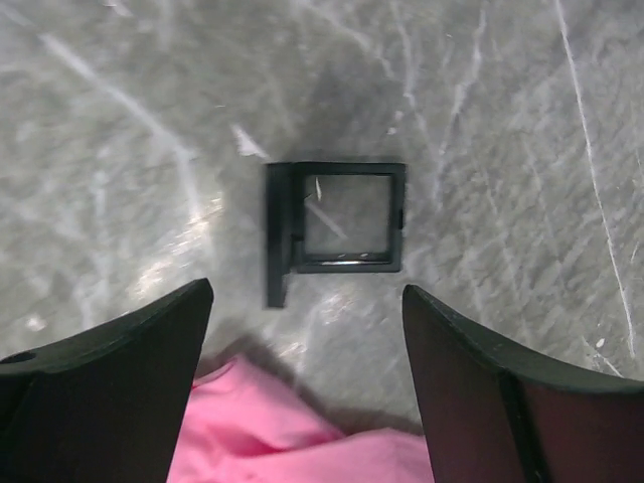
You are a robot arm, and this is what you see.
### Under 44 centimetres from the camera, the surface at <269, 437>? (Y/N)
Y

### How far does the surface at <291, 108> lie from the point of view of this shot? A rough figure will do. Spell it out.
twenty-four centimetres

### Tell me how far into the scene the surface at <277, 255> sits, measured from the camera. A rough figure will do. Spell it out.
twenty-five centimetres

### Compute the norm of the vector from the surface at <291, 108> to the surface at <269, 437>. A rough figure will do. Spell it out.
twenty-one centimetres

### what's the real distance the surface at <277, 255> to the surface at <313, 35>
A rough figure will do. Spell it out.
thirteen centimetres

